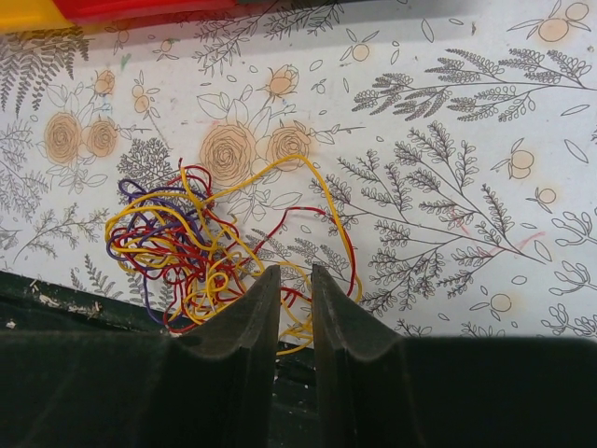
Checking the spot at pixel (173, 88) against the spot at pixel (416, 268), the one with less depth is the spot at pixel (416, 268).
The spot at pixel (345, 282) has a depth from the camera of 0.204 meters.
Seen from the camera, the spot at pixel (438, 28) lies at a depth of 0.184 meters.
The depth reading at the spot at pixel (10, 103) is 0.298 meters.
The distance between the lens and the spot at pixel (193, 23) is 0.234 meters.
